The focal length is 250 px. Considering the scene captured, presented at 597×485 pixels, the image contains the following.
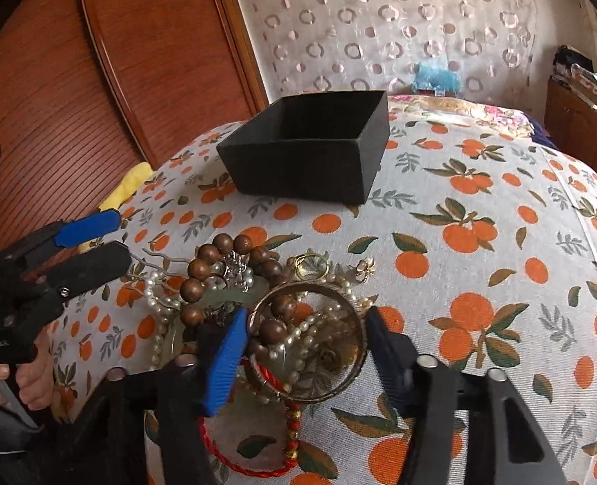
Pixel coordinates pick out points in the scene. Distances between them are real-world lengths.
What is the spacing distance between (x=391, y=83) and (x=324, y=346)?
6.897 ft

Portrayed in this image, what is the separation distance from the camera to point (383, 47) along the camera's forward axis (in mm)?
1394

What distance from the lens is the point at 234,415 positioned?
4.21 inches

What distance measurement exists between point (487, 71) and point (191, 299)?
2.147 m

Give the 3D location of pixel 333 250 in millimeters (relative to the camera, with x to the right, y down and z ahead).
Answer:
(23, 5, 165)

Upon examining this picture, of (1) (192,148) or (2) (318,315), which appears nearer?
(2) (318,315)

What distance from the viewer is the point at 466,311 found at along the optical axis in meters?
0.112

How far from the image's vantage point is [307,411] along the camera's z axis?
102 millimetres

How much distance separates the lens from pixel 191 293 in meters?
0.127

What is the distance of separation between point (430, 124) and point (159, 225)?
13.50 inches

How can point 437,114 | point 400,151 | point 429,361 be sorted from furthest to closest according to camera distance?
1. point 437,114
2. point 400,151
3. point 429,361

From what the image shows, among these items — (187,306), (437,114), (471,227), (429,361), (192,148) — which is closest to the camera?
(429,361)

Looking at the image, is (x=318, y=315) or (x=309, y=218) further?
(x=309, y=218)

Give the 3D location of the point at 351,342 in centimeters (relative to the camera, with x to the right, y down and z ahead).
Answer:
(2.6, 5.0, 11.7)

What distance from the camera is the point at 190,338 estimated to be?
14.5cm

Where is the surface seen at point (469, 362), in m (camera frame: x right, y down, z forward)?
(0.085, 0.060, 0.094)

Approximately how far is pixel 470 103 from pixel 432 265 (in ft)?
4.352

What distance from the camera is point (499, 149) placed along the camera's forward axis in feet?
0.646

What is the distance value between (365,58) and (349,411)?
2.136 meters

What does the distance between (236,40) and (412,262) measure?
4.652 feet

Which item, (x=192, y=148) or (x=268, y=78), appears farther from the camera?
(x=268, y=78)

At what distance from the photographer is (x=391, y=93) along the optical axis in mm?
1658

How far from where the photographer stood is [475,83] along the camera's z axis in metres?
1.227
